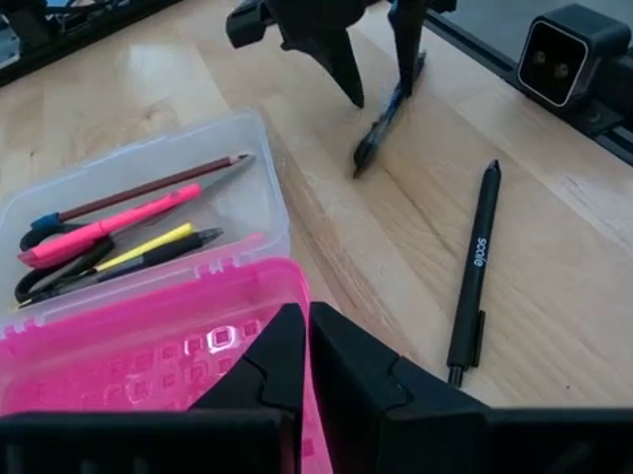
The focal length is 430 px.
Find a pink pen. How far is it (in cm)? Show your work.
Location: (52, 252)
Opposite edges: (25, 263), (200, 193)
Size in pixels = sqrt((200 - 25)**2 + (263 - 193)**2) = 188 px
Physical size ~ 13.6 cm
Distance from the camera = focal length * physical size / size in pixels = 430 * 13.6 / 188 = 31.1 cm
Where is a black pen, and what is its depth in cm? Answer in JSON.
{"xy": [467, 329], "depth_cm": 21.3}
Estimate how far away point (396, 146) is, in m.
0.31
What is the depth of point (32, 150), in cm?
45.3
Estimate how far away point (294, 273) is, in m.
0.23
